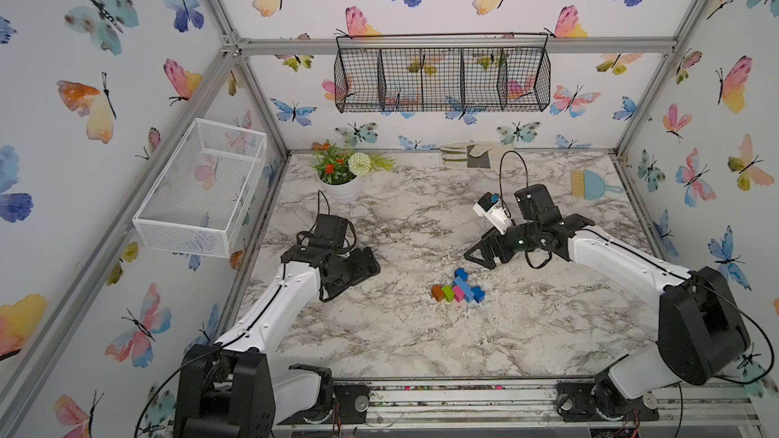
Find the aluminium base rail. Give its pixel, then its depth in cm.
(470, 405), 76.4 cm
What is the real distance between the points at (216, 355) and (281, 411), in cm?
16.7
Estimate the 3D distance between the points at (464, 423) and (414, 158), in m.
0.786
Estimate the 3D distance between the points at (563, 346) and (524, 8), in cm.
83.8
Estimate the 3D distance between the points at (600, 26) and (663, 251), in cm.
66.9
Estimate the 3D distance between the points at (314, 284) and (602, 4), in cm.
92.5
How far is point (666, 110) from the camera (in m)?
1.032
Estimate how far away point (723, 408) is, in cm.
75.3
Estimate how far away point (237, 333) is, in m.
0.449
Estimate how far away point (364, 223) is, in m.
1.050
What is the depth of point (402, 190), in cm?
112.9
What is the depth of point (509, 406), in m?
0.759
